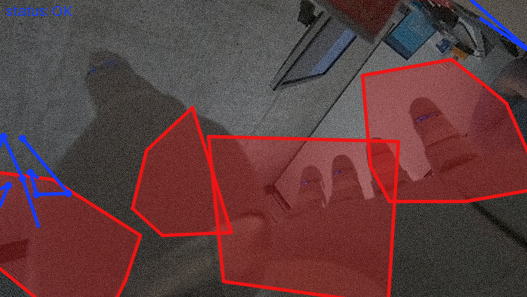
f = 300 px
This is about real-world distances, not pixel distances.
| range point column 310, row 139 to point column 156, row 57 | 172 centimetres |
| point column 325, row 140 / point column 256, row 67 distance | 117 centimetres |
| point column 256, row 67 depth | 157 centimetres |
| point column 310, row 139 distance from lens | 264 centimetres |
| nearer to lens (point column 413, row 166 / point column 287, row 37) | point column 287, row 37 |
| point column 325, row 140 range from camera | 254 centimetres |
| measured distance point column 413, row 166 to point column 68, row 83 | 201 centimetres |
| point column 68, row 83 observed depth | 101 centimetres |
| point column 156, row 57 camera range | 115 centimetres |
